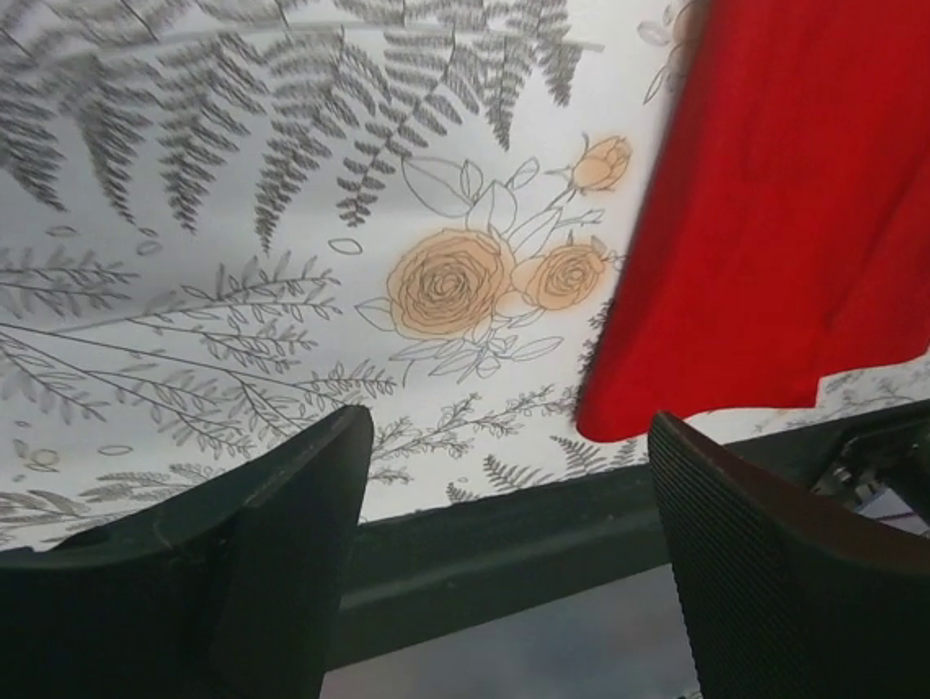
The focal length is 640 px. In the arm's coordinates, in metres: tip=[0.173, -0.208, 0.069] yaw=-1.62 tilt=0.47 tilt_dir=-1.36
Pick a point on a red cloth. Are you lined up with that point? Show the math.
Red cloth: at (854, 154)
Where the gripper would land: (419, 282)
Offset right in the image ≈ 0.162 m
Offset up in the image ≈ 0.009 m
Image right, in the arm's axes = (cos(yaw), sin(yaw)) = (cos(-1.62), sin(-1.62)) = (-0.049, -0.999)
Image up, in the arm's axes = (-sin(yaw), cos(yaw)) = (0.999, -0.049)
Move = offset right × image right + offset up × image up = 0.162 × (-0.049, -0.999) + 0.009 × (0.999, -0.049) = (0.001, -0.162) m
Goal = tip + move = (0.173, -0.208) + (0.001, -0.162) = (0.174, -0.370) m
Length of the move = √(0.001² + (-0.162)²) = 0.162 m
Lined up (within 0.02 m)? 0.162 ≥ 0.02, so no
